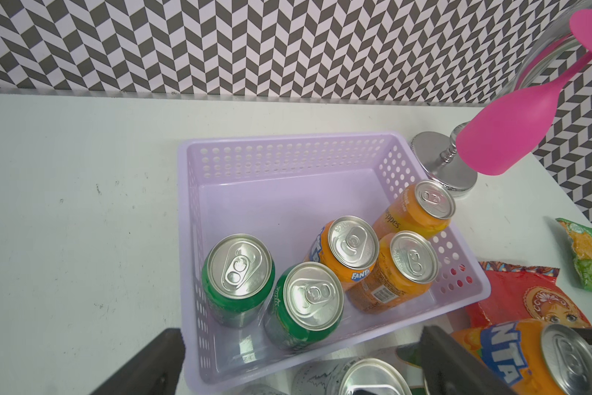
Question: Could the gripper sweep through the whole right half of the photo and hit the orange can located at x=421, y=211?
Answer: yes

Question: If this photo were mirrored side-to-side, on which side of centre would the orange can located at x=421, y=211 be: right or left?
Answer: left

